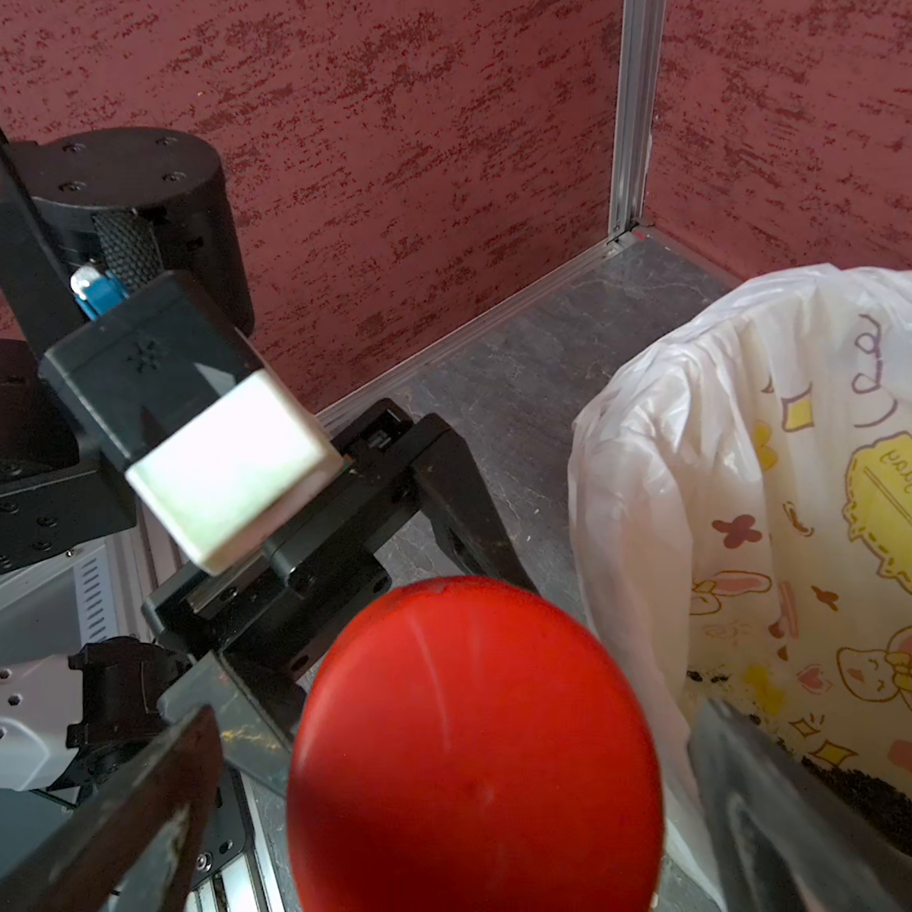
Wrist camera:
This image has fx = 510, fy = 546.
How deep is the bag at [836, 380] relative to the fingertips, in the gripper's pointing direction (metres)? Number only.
0.171
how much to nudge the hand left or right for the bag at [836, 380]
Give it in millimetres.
right 183
